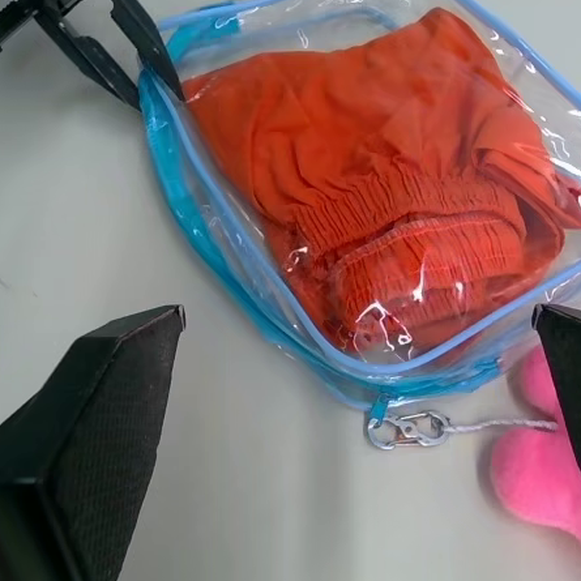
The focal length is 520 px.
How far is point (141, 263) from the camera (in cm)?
25.3
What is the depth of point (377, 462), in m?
0.208
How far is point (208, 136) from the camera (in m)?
0.270
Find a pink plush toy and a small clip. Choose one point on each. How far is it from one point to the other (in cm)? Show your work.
Pink plush toy: pixel (538, 479), depth: about 19.2 cm
Small clip: pixel (424, 428), depth: about 21.5 cm
Gap in the image plane: about 4.0 cm
Depth gap = 21.5 - 19.2 = 2.3 cm
Straight-line distance = sqrt(gap in the image plane^2 + depth gap^2) = sqrt(4.0^2 + 2.3^2) = 4.6 cm
